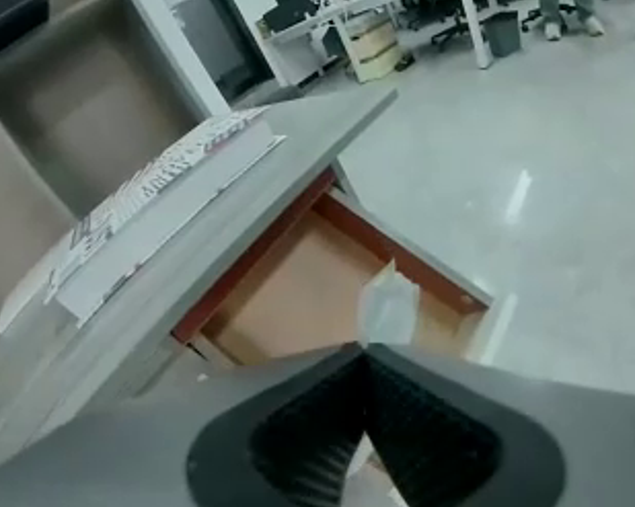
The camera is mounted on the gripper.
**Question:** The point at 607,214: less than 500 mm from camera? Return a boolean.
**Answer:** False

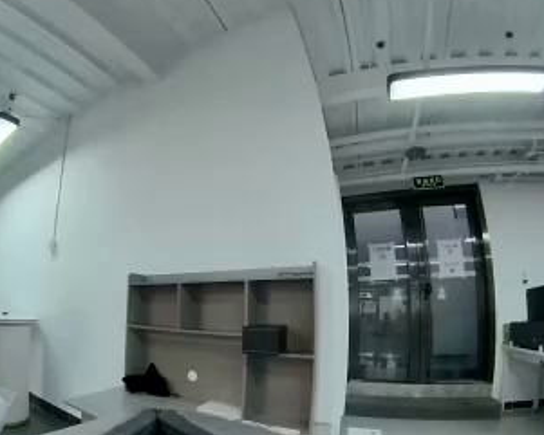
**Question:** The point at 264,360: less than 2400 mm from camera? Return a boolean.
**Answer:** True

